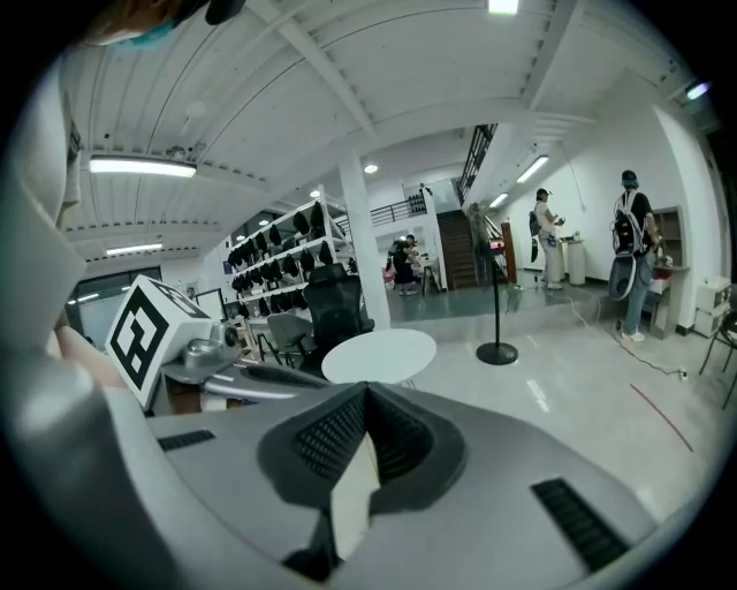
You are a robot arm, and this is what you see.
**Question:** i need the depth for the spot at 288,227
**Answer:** The spot at 288,227 appears at a camera distance of 2.1m.

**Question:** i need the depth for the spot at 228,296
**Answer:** The spot at 228,296 appears at a camera distance of 4.7m.

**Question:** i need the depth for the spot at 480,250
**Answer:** The spot at 480,250 appears at a camera distance of 1.3m.

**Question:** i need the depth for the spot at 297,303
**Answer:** The spot at 297,303 appears at a camera distance of 1.9m.

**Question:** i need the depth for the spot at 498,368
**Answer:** The spot at 498,368 appears at a camera distance of 1.3m.

